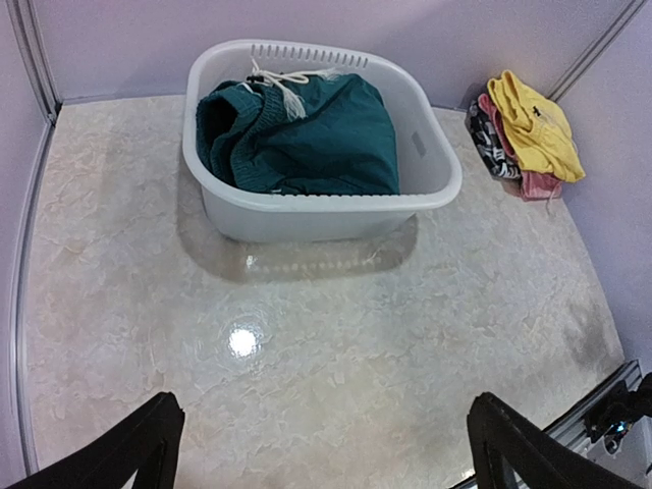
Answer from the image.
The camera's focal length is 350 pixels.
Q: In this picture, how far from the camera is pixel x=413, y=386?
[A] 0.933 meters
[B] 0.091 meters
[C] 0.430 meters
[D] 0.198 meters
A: C
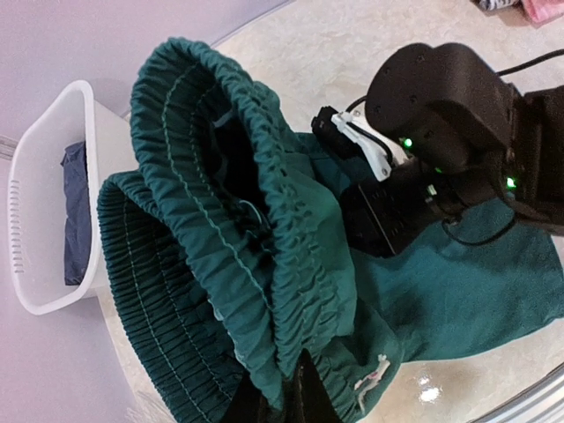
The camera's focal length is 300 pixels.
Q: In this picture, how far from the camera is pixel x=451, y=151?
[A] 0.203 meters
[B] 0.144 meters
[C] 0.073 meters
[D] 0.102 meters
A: B
